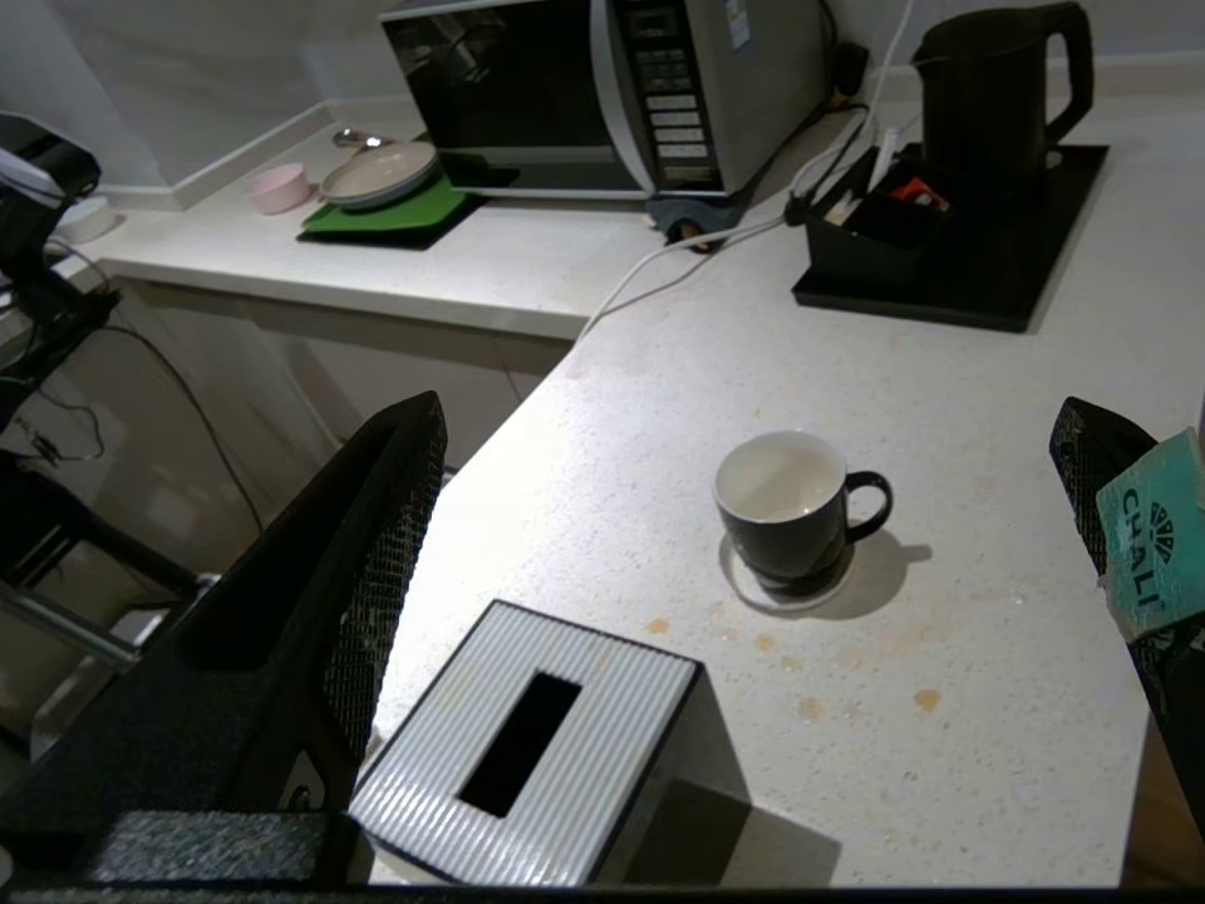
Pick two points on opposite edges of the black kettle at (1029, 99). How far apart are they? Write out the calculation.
Actual size ~ 18.1 cm
Opposite edges: (924, 111), (1093, 92)
Apparent size = sqrt((1093 - 924)**2 + (111 - 92)**2) = 170 px
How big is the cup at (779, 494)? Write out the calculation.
Actual size ~ 10.4 cm
Opposite edges: (730, 453), (844, 550)
Apparent size = sqrt((844 - 730)**2 + (550 - 453)**2) = 150 px
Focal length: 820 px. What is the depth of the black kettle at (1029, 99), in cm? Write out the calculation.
Depth = focal length * actual size / apparent size = 820 * 18.1 / 170 = 87.3 cm
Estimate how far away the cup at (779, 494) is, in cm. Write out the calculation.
Depth = focal length * actual size / apparent size = 820 * 10.4 / 150 = 56.9 cm
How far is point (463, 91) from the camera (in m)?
1.104
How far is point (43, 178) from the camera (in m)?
1.121
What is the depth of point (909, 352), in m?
0.768
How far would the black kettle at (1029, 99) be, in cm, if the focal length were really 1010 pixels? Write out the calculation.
Depth = focal length * actual size / apparent size = 1010 * 18.1 / 170 = 107.5 cm
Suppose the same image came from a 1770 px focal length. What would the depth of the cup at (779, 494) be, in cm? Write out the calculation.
Depth = focal length * actual size / apparent size = 1770 * 10.4 / 150 = 122.7 cm
